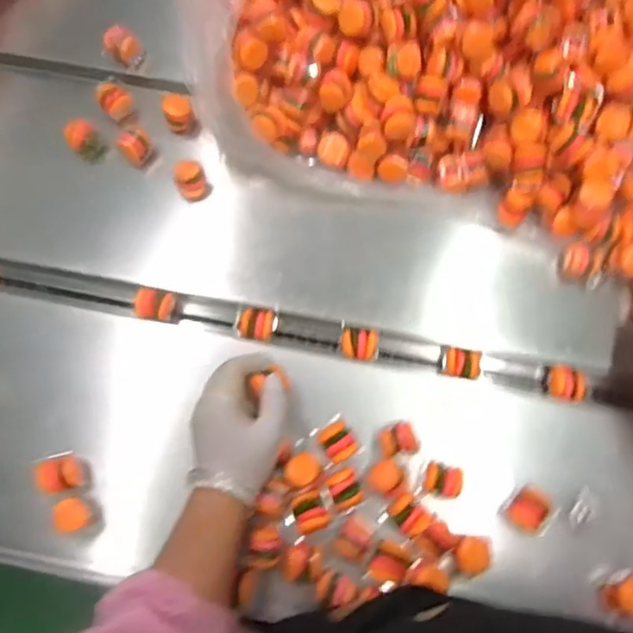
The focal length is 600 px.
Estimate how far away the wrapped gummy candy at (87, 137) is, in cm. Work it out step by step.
Opposite edges: (67, 122), (100, 158)
True span ≈ 5.2 cm
Apparent span = sqrt((100 - 67)^2 + (158 - 122)^2) = 49 px
Distance from the camera = focal length * true span / apparent span = 600 * 5.2 / 49 = 63.7 cm
